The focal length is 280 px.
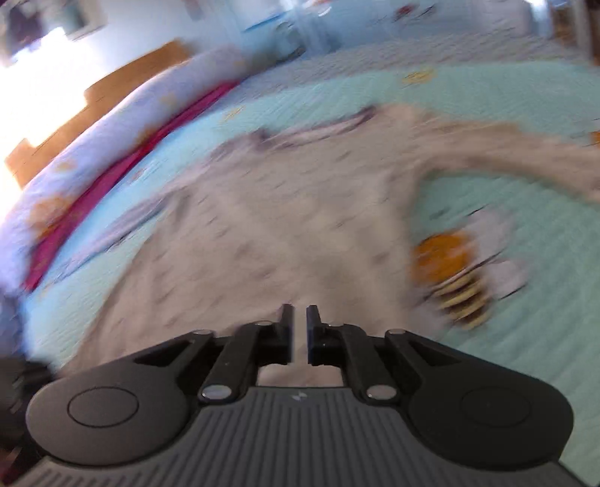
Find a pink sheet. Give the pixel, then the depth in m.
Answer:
(124, 165), 0.821 m

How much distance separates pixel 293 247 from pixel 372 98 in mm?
396

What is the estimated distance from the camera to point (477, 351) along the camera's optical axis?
0.431 ft

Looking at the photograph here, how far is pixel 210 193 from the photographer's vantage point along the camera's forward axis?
384 millimetres

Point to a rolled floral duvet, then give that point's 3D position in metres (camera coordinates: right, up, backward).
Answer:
(124,127), at (-0.686, 0.460, -0.852)

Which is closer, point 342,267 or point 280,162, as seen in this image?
point 342,267

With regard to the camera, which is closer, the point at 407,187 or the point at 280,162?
the point at 407,187

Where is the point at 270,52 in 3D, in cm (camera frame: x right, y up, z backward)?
(-27.1, 166.9, -197.8)

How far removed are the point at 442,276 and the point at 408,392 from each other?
13.2cm

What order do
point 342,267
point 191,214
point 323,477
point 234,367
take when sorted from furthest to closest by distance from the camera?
point 191,214 → point 342,267 → point 234,367 → point 323,477

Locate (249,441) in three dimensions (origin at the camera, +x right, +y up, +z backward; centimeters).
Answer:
(-1.0, -3.6, -4.2)

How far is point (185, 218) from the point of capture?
36.4 centimetres

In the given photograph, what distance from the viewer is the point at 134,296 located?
28.8 centimetres

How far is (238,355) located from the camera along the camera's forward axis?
2.85 inches

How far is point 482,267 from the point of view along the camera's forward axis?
0.542 ft

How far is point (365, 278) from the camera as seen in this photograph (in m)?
0.196

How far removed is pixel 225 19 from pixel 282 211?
8.334ft

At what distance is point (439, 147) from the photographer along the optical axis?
264 mm

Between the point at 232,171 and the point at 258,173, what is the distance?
0.207ft
